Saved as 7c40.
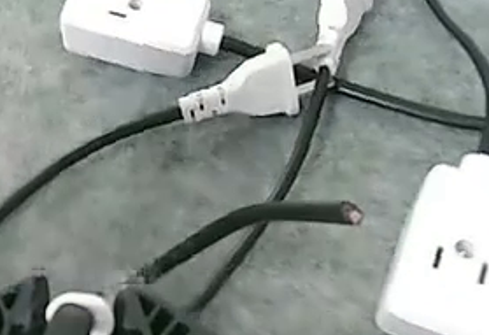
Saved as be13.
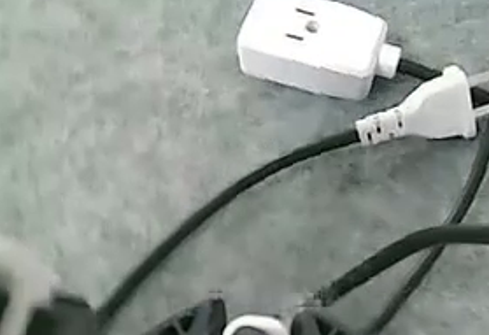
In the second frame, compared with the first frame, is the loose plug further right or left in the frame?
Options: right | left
right

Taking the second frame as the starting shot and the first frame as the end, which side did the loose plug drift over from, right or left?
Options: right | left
right

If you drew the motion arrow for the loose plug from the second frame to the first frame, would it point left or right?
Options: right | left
left

